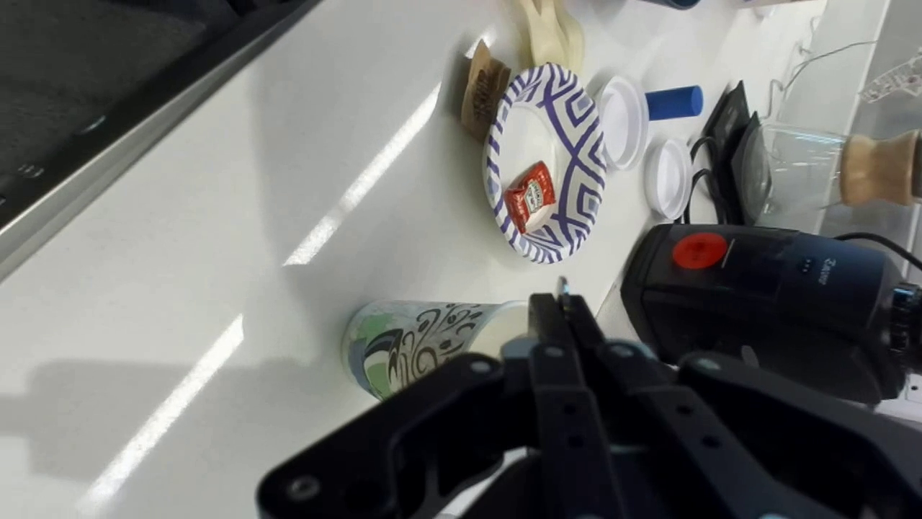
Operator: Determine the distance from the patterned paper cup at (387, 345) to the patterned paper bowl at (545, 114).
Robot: approx. 0.250 m
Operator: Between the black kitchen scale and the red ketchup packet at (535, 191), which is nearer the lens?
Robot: the red ketchup packet
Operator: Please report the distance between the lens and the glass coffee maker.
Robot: approx. 0.758 m
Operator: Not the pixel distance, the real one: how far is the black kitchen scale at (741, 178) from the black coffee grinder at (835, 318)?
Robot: approx. 0.313 m
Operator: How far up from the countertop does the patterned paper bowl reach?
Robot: approx. 0.038 m
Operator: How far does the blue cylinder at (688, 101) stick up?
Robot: approx. 0.057 m
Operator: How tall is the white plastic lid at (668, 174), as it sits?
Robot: approx. 0.016 m
